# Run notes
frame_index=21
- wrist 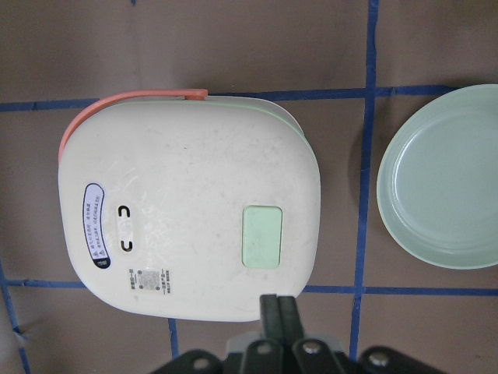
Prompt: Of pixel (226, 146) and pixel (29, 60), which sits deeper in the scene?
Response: pixel (29, 60)

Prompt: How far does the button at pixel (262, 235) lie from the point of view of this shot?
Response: around 241 mm

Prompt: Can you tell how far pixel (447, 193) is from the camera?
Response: around 399 mm

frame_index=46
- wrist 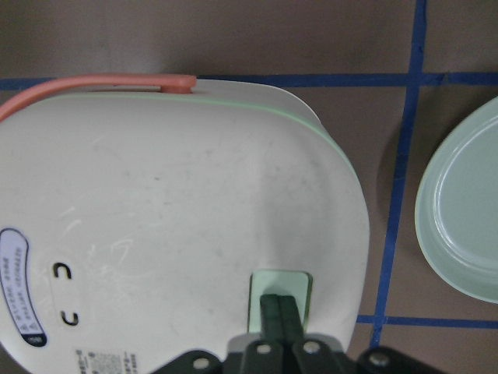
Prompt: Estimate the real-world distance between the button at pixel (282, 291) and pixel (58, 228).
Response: around 95 mm

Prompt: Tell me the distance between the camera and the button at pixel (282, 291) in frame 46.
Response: around 151 mm

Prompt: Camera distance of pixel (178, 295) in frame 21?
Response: around 259 mm

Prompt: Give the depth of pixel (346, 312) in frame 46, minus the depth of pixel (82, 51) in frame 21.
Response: -243 mm

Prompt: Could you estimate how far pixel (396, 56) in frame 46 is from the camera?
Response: around 285 mm

